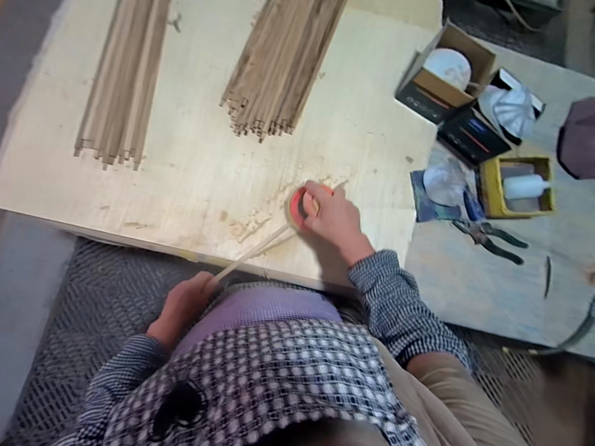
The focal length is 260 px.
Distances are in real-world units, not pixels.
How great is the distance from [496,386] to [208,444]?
1.587m

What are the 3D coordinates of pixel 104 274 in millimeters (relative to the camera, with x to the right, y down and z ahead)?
(-828, 220, 1139)

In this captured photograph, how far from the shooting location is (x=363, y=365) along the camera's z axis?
9.74 inches

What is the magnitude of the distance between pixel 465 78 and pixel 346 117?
27.3 centimetres

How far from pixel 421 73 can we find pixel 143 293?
1292mm

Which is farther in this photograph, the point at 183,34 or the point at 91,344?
the point at 91,344

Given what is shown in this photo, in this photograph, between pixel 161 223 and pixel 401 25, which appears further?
pixel 401 25

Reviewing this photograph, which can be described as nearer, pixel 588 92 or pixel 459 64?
pixel 459 64

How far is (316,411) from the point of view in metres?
0.190

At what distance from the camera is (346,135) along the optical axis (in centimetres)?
62.0

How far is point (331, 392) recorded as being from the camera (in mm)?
215

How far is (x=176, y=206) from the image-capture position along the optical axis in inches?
21.43

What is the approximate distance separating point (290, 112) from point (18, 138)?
20.77 inches

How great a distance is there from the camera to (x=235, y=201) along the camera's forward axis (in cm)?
56.2

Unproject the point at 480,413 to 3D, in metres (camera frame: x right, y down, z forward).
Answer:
(0.158, 0.163, 0.227)

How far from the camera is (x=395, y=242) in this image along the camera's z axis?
0.593 meters

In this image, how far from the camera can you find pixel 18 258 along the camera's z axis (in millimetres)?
1092

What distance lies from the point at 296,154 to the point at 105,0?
512 millimetres

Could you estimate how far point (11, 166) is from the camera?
0.498 meters

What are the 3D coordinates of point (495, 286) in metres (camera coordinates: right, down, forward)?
(0.456, 0.146, 0.608)

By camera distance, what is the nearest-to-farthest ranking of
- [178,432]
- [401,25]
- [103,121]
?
[178,432]
[103,121]
[401,25]

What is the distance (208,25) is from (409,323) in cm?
72.4

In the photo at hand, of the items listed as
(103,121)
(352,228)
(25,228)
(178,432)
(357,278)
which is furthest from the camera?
(25,228)
